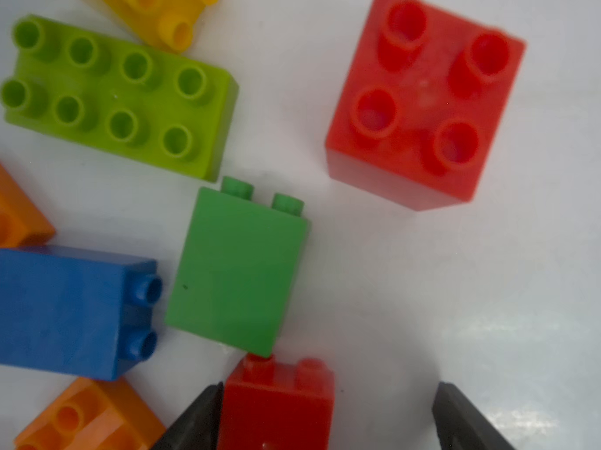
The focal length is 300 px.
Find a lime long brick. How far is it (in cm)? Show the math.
Position in the image: (120, 98)
Opposite edges: (101, 149), (132, 43)
Apparent size = sqrt((132 - 101)^2 + (149 - 43)^2) = 110 px
Real size: about 3.0 cm
Depth = focal length * real size / apparent size = 300 * 3.0 / 110 = 8.2 cm
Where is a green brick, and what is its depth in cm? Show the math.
Position in the image: (238, 269)
Opposite edges: (216, 341), (255, 203)
Apparent size = sqrt((255 - 216)^2 + (341 - 203)^2) = 143 px
Real size: about 3.8 cm
Depth = focal length * real size / apparent size = 300 * 3.8 / 143 = 8.0 cm
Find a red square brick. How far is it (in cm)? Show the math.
Position in the image: (421, 102)
Opposite edges: (346, 79), (496, 132)
Apparent size = sqrt((496 - 346)^2 + (132 - 79)^2) = 159 px
Real size: about 3.1 cm
Depth = focal length * real size / apparent size = 300 * 3.1 / 159 = 5.8 cm
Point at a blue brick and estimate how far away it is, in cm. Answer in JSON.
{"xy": [59, 312], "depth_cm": 8.2}
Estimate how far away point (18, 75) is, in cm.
8.7
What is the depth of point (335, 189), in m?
0.096
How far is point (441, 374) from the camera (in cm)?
9.7
